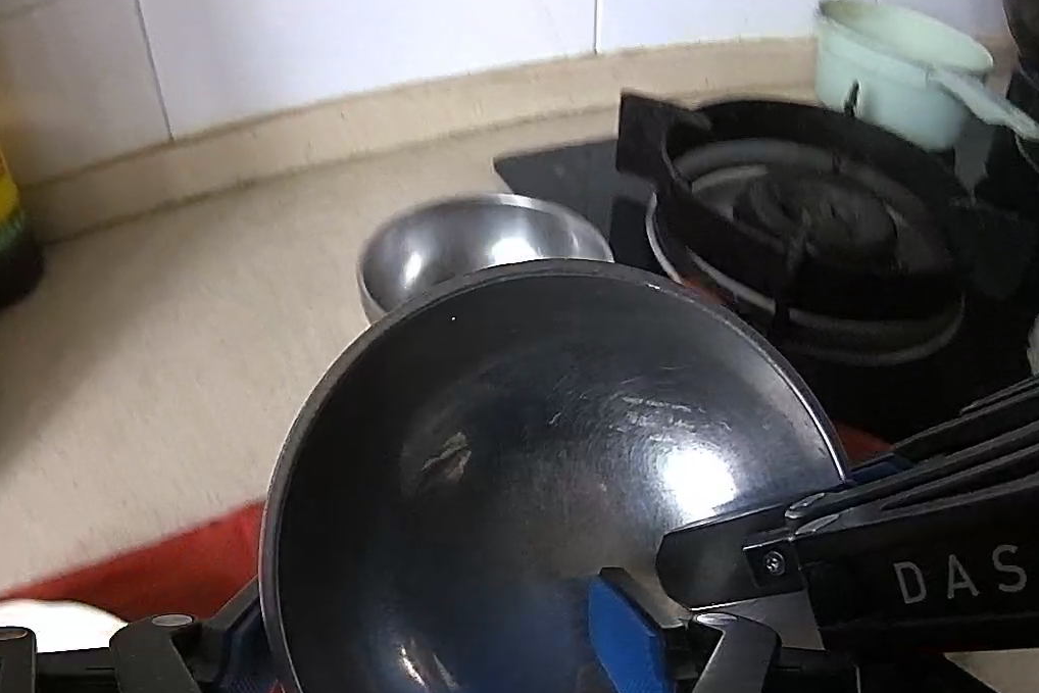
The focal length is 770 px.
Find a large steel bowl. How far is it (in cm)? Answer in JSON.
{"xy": [514, 437], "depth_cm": 15.7}
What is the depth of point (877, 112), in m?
0.491
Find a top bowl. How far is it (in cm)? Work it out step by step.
Location: (424, 248)
Edge pixels: (359, 272), (581, 217)
Size in pixels = √((581 − 359)² + (272 − 217)²) = 229 px
True size ≈ 10.6 cm
Distance = focal length × true size ÷ size in pixels = 770 × 10.6 ÷ 229 = 35.6 cm
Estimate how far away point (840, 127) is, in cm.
44.0
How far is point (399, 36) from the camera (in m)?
0.489
